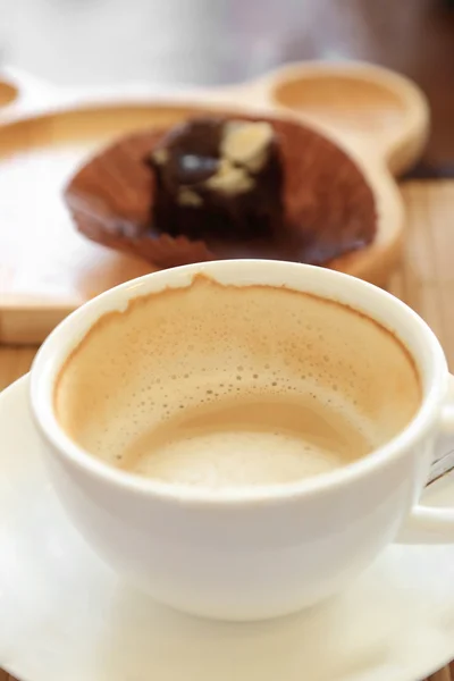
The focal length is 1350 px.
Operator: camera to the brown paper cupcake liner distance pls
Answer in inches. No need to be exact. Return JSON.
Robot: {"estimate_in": 18}
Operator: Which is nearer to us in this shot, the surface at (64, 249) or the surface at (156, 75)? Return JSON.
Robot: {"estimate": "surface at (64, 249)"}
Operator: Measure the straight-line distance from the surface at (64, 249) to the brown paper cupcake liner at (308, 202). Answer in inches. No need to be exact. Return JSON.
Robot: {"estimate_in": 3}
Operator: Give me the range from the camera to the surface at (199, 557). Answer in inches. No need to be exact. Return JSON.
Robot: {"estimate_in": 11}
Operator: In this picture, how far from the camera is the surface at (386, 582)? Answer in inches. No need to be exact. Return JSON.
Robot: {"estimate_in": 12}
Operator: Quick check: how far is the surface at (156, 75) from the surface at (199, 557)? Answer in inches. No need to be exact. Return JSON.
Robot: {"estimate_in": 15}
